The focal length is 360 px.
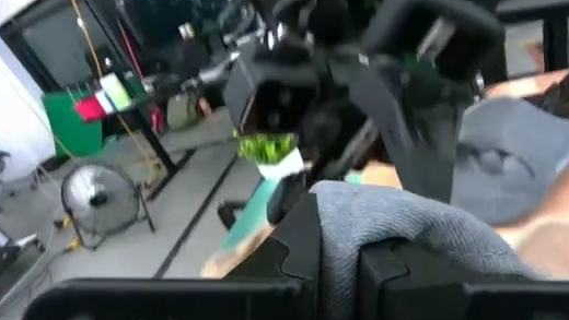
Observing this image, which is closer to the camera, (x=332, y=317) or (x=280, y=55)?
(x=332, y=317)

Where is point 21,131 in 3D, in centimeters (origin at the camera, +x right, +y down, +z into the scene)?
(-299.8, -32.6, 406.8)

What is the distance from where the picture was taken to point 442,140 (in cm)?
17.5

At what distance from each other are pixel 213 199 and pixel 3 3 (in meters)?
3.475

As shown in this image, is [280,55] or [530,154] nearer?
[280,55]

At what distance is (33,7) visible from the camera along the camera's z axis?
3866 millimetres

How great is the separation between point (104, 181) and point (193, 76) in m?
0.989

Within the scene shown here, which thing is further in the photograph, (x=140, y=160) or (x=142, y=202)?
(x=140, y=160)

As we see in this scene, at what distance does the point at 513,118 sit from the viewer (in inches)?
21.71

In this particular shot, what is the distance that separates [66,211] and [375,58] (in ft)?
9.653

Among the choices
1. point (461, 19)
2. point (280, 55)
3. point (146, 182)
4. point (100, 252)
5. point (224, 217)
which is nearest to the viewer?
point (461, 19)

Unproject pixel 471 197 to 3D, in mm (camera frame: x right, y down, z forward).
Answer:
(256, 51, 479)

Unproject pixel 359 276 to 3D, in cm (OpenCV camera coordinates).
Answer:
(1.6, 2.4, 7.4)

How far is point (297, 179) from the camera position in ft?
0.864

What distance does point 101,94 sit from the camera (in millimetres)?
2688

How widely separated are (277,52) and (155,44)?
13.795 ft

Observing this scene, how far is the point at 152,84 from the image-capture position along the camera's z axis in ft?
8.866

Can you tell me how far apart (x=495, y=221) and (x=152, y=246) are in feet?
7.736

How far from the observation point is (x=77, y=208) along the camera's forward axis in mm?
2573

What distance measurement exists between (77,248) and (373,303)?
3297 mm

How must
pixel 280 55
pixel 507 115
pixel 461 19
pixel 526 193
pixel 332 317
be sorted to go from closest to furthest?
pixel 332 317
pixel 461 19
pixel 280 55
pixel 526 193
pixel 507 115

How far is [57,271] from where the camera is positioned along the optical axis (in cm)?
265.2

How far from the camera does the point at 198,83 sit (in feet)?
7.925
